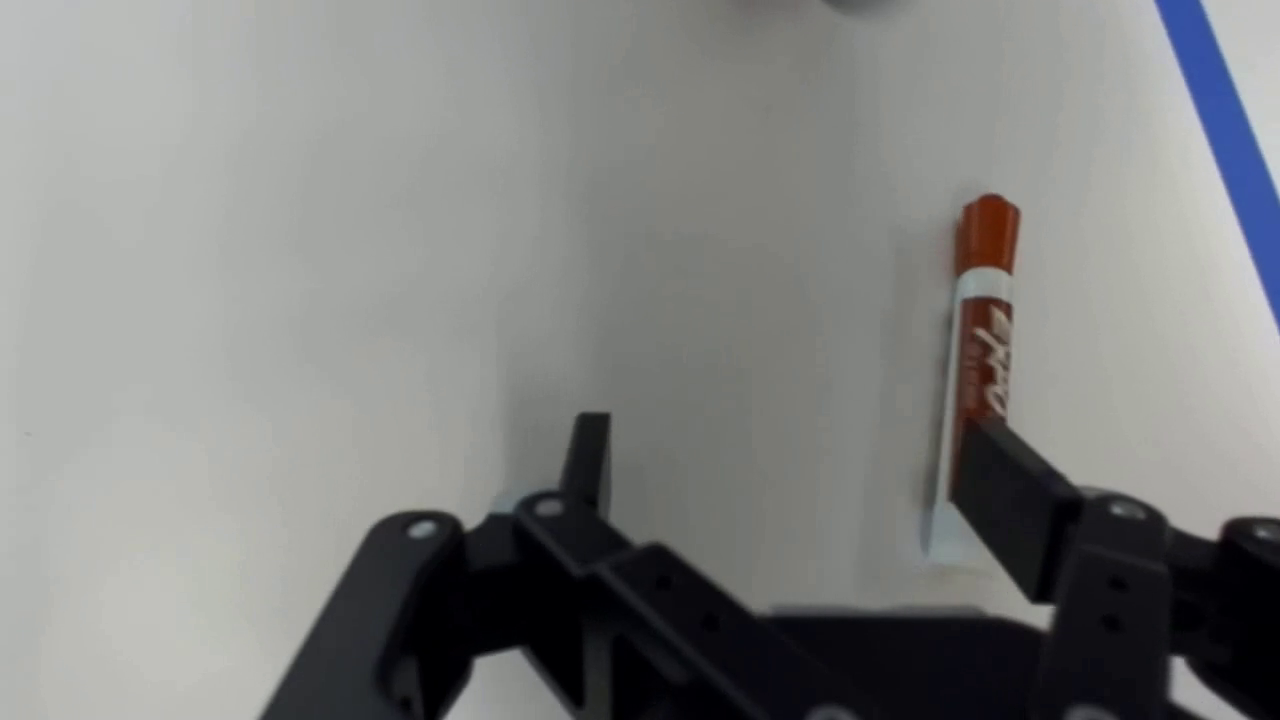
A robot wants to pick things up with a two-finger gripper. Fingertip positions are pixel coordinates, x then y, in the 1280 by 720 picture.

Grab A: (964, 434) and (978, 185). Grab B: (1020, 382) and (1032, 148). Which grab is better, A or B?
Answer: A

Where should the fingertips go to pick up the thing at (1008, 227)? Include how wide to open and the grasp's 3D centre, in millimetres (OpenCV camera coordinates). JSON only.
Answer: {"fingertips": [[923, 285], [1027, 324]], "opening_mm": 37, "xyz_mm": [107, -19, 237]}

